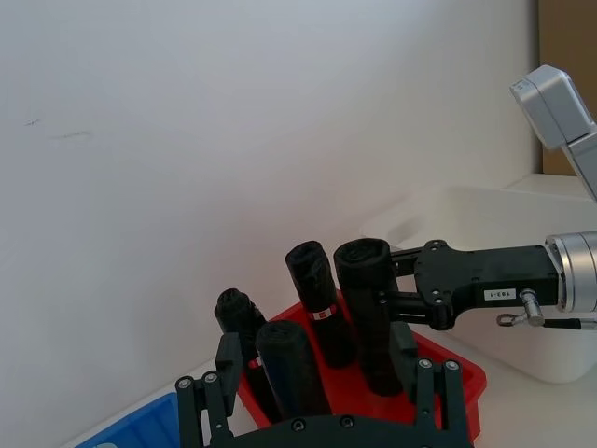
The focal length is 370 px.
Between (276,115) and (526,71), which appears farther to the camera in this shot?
(526,71)

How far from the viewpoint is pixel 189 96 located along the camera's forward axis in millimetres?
467

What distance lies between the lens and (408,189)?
0.658 meters

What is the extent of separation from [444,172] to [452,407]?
0.613m

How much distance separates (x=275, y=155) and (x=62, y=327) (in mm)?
344

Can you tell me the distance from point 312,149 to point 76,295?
1.207ft

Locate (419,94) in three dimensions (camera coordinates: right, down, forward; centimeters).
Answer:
(20.5, -21.5, 63.2)

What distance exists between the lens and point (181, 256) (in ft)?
1.599

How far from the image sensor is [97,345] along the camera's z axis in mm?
451

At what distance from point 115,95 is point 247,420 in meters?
0.409

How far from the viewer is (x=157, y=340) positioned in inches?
19.12

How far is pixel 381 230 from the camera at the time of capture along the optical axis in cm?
55.0

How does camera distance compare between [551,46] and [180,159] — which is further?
[551,46]

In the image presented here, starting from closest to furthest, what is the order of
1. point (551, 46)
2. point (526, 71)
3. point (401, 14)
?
point (401, 14) < point (551, 46) < point (526, 71)

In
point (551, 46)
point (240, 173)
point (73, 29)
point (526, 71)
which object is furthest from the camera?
point (526, 71)

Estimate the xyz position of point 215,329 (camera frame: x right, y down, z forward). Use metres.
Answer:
(-0.122, 0.158, 0.524)

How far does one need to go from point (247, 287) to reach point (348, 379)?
0.641 ft

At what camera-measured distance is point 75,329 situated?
43.7 centimetres

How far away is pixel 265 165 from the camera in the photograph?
52.7 cm

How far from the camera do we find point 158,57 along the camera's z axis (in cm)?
44.2

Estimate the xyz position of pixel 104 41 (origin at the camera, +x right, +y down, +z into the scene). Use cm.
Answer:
(-22.3, -20.2, 41.4)

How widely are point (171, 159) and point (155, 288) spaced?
0.169 m
